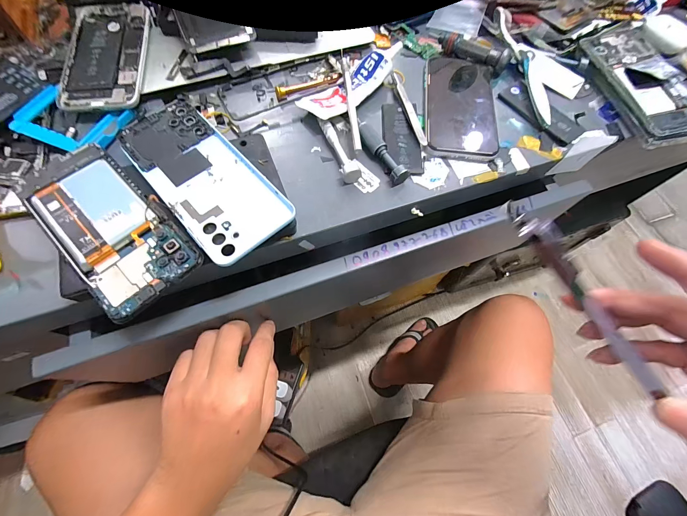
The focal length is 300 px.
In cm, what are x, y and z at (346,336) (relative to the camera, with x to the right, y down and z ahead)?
(1.1, 24.9, 95.5)

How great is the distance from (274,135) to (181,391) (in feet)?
0.837

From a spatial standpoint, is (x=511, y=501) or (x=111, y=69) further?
(x=511, y=501)

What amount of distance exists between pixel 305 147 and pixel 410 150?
0.108m

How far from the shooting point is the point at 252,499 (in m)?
0.386

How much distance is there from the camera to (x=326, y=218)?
0.906 feet

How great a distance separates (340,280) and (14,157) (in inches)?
23.55

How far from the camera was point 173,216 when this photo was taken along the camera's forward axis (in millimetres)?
242

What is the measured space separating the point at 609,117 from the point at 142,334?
546mm

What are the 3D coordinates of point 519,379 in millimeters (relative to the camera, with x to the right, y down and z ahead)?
(242, 167, 413)

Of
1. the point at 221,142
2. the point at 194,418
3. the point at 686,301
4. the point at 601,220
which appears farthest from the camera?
the point at 601,220

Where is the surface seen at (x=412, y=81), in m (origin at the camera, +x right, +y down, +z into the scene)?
(0.081, -0.208, 0.355)

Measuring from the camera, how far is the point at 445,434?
41.0 centimetres

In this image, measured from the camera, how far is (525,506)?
359 mm

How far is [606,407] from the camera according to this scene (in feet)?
3.036

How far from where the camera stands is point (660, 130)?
321 mm

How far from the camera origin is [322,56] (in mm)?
356

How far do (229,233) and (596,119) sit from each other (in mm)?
415

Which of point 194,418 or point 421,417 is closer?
point 194,418

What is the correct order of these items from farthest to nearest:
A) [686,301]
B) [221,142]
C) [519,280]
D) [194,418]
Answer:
[519,280] → [221,142] → [194,418] → [686,301]

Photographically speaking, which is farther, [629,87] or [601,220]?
[601,220]

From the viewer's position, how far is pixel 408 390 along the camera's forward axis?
88.0 centimetres

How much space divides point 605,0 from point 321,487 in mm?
774
